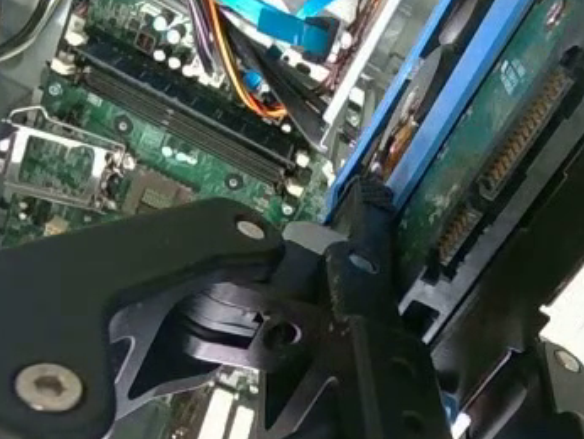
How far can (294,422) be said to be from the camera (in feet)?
0.321

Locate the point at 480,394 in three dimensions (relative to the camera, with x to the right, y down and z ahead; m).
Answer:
(0.035, 0.033, 0.121)

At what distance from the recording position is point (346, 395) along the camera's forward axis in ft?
0.274

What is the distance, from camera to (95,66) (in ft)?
1.352

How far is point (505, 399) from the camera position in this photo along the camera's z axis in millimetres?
116

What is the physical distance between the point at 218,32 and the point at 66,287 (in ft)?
0.934

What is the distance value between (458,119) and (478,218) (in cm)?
3.1

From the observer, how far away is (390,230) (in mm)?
143

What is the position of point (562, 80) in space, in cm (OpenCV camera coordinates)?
(4.4, -2.3, 10.8)

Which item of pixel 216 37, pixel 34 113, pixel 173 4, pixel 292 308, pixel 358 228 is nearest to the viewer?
pixel 292 308

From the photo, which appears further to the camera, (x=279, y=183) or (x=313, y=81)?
(x=279, y=183)

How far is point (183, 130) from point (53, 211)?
0.384 feet

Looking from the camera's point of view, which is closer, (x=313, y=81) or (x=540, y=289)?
(x=540, y=289)

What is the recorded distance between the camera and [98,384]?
7.1 cm

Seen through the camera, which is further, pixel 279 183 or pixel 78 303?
pixel 279 183

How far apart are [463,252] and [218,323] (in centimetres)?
4.7

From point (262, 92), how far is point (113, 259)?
308 millimetres

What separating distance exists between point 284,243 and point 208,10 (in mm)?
258

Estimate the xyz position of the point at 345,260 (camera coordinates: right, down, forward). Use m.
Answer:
(0.009, 0.007, 0.116)

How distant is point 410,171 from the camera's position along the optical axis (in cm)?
15.2

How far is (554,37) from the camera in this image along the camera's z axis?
0.110 metres

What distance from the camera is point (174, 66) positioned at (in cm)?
40.5

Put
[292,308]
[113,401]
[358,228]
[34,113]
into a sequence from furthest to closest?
[34,113], [358,228], [292,308], [113,401]
